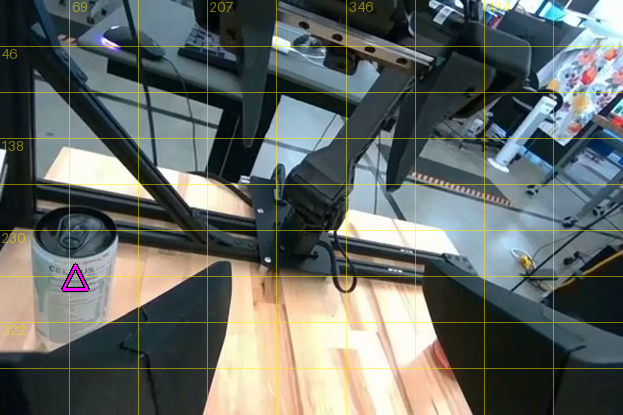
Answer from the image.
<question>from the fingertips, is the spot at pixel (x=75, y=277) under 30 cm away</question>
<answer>Yep.</answer>
